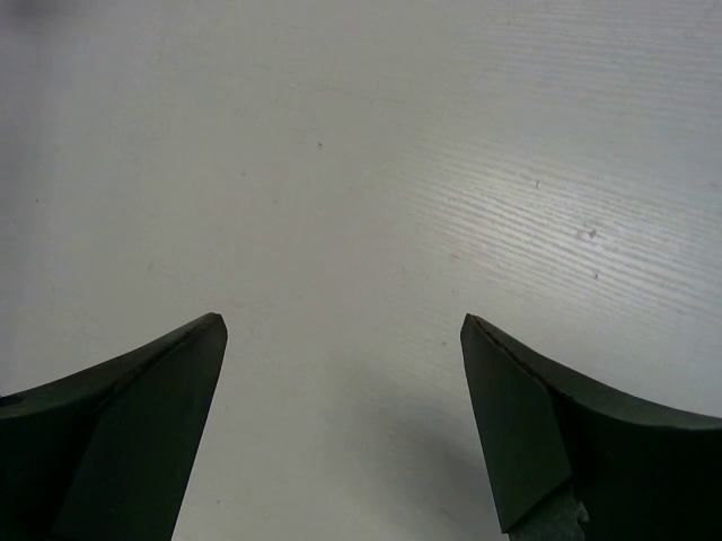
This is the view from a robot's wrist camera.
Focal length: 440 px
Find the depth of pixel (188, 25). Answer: 39.1 centimeters
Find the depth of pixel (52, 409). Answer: 6.9 centimeters
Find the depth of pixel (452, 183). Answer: 27.1 centimeters
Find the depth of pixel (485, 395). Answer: 12.4 centimeters
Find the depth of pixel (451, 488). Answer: 25.4 centimeters
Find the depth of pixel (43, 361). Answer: 44.0 centimeters
